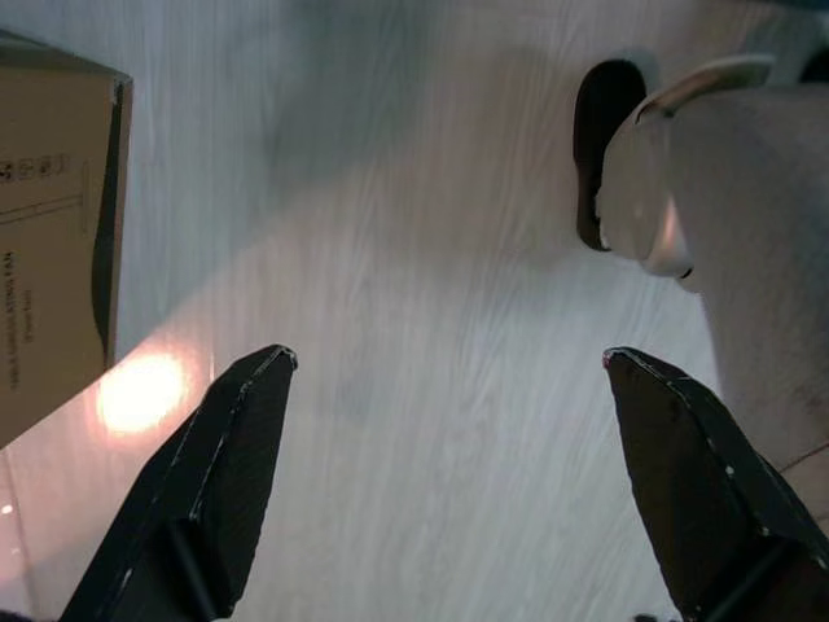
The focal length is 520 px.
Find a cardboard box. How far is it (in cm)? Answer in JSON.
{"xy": [52, 220], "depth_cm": 52.5}
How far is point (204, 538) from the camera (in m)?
0.067
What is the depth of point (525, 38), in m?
0.517
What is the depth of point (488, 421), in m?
0.700
